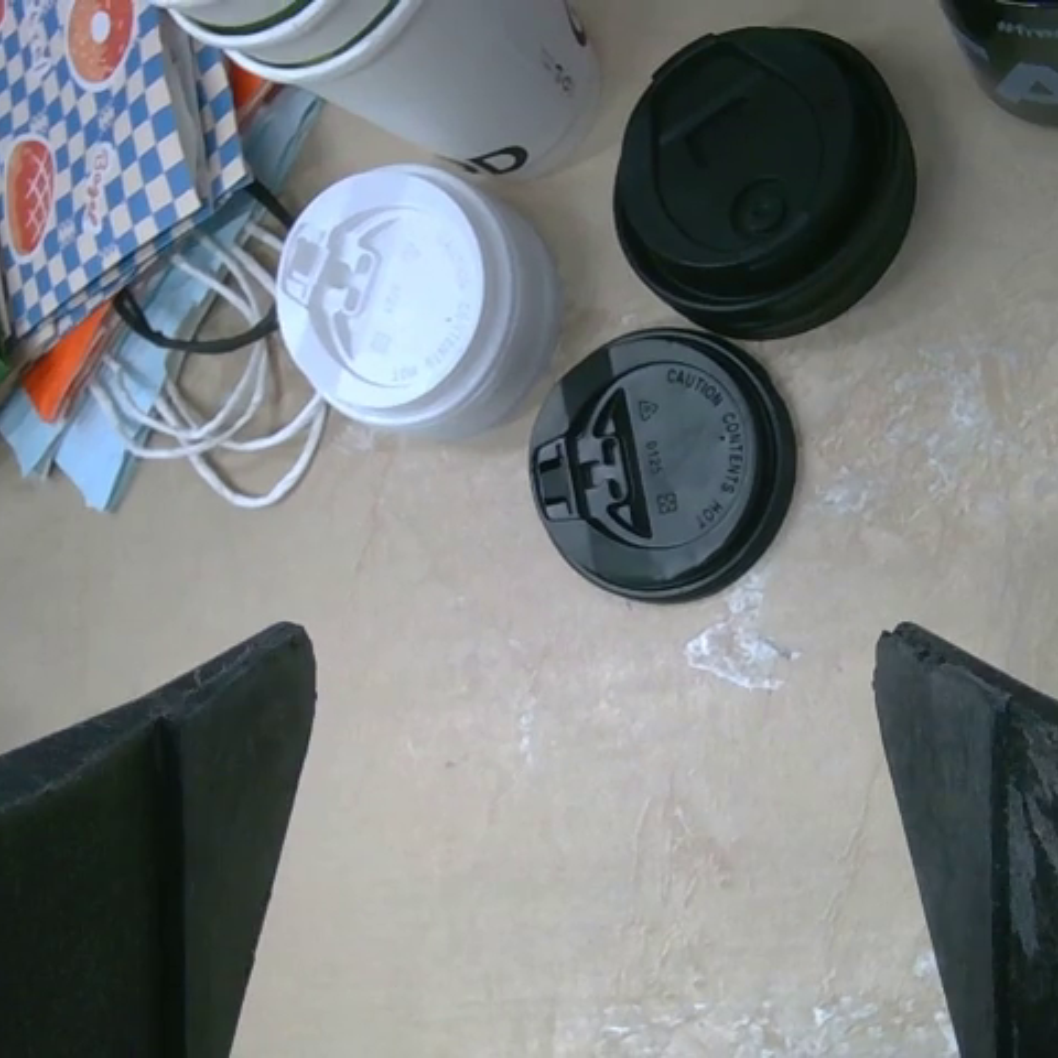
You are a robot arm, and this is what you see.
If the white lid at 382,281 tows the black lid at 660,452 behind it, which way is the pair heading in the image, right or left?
Left

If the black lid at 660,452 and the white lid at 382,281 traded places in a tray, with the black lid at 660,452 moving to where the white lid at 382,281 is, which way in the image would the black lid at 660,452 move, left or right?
Left

